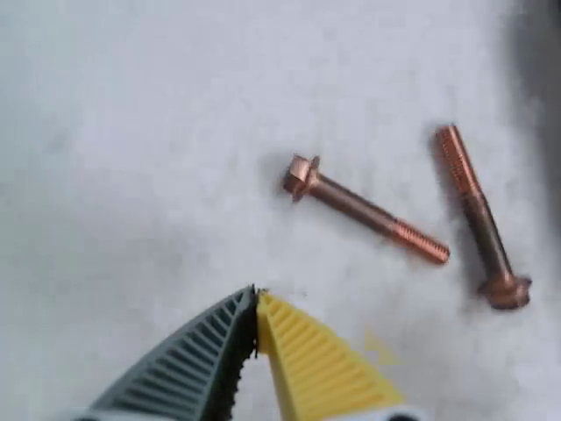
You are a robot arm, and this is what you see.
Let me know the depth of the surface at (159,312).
16.5 centimetres
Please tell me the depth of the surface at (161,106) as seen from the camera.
16.0 centimetres
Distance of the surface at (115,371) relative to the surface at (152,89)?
11.8 centimetres
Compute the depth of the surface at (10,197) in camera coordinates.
16.1 centimetres
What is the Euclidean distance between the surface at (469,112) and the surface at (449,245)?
5.5 centimetres
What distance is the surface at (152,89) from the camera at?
16.0 centimetres
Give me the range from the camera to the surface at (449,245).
16.7 centimetres
